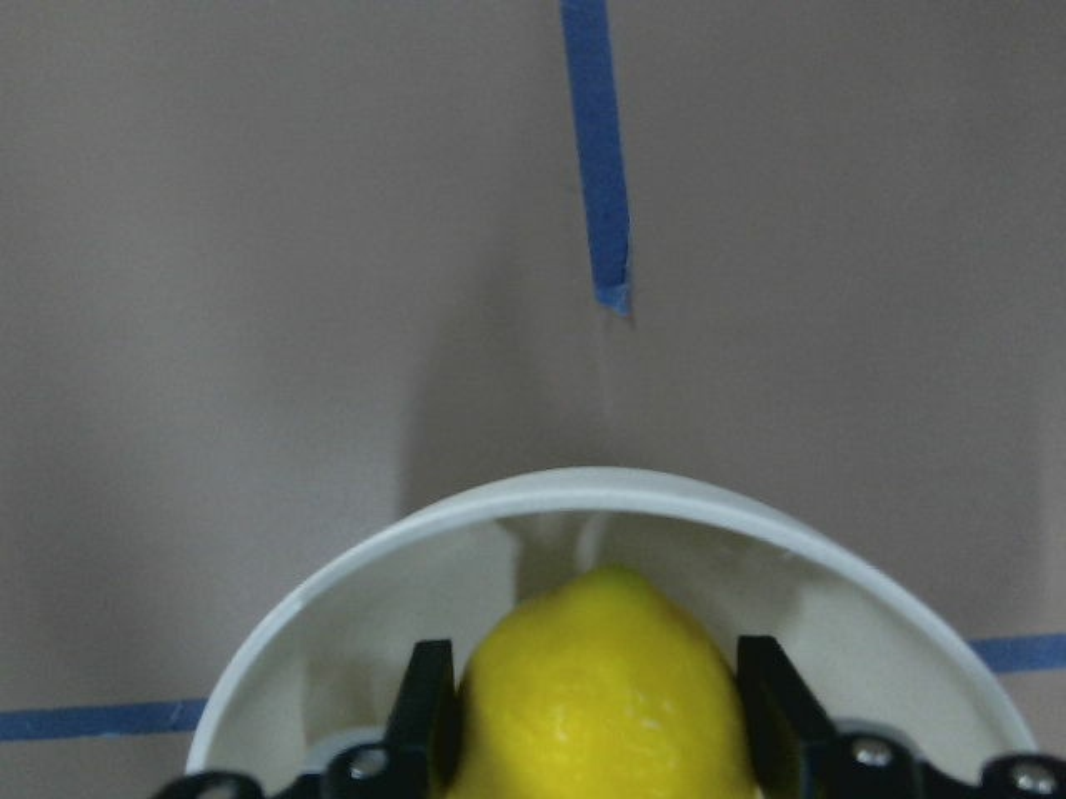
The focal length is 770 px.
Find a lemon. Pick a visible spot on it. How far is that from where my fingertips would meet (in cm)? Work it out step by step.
Where the fingertips would meet: pixel (593, 678), depth ≈ 16.0 cm
Lemon: pixel (597, 694), depth ≈ 13.5 cm
Forward = object depth - fingertip depth = 13.5 - 16.0 = -2.5 cm
Right of the fingertips ≈ -0.1 cm
Down from the fingertips ≈ -0.6 cm
Distance = √(forward² + right² + down²) = √((-2.5)² + (-0.1)² + (-0.6)²) = 2.6 cm
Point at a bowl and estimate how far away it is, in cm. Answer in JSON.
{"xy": [317, 673], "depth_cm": 16.8}
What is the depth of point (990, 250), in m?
0.173
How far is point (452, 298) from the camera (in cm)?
18.8
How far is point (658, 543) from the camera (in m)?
0.193
